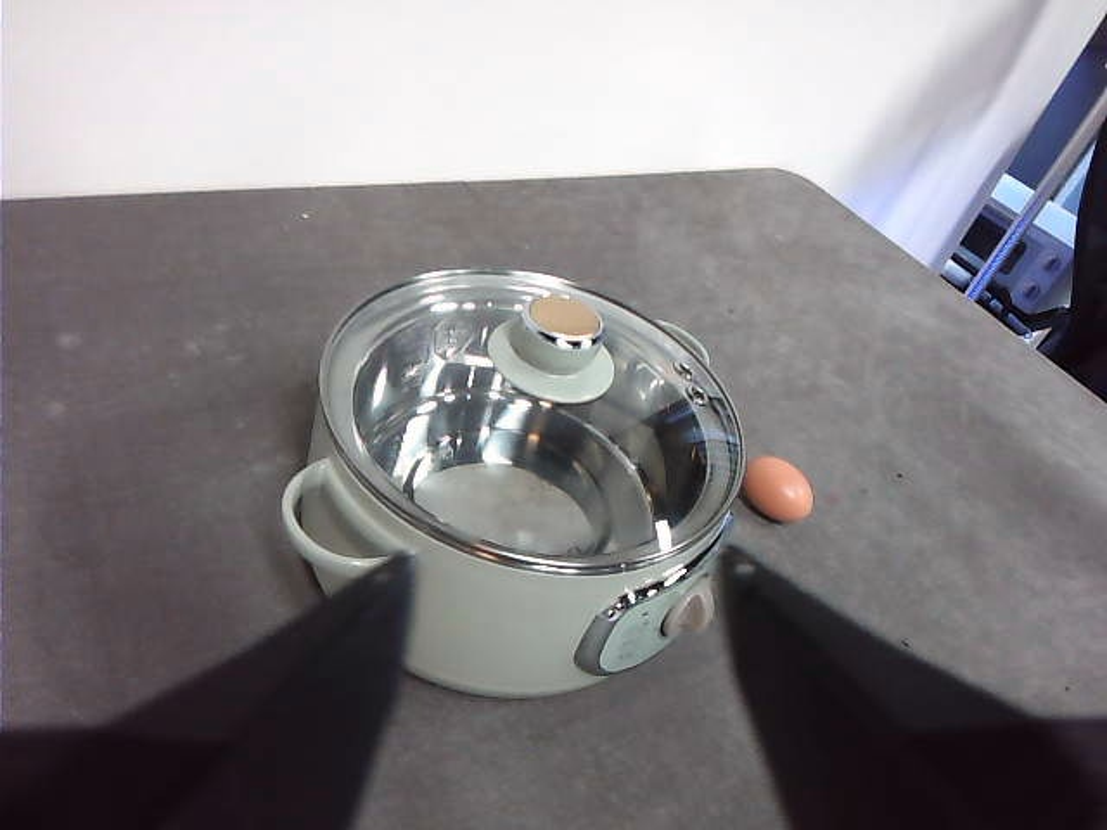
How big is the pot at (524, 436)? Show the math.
True size ≈ 21.6 cm
Opposite edges: (311, 441), (724, 530)
Size in pixels = √((724 - 311)² + (530 - 441)²) = 422 px
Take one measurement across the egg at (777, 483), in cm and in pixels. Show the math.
True size ≈ 4.9 cm
Opposite edges: (777, 457), (777, 521)
Size in pixels = 521 - 457 = 64 px
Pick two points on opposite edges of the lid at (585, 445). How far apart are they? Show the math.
True size ≈ 23.3 cm
Opposite edges: (332, 337), (726, 506)
Size in pixels = √((726 - 332)² + (506 - 337)²) = 429 px
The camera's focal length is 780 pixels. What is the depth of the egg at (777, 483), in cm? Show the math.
Distance from the camera = focal length × true size / size in pixels = 780 × 4.9 / 64 = 59.7 cm
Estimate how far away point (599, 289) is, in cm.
79.4
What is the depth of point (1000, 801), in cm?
6.2
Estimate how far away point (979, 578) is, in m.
0.617
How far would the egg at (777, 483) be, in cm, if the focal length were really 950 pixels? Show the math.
Distance from the camera = focal length × true size / size in pixels = 950 × 4.9 / 64 = 72.7 cm
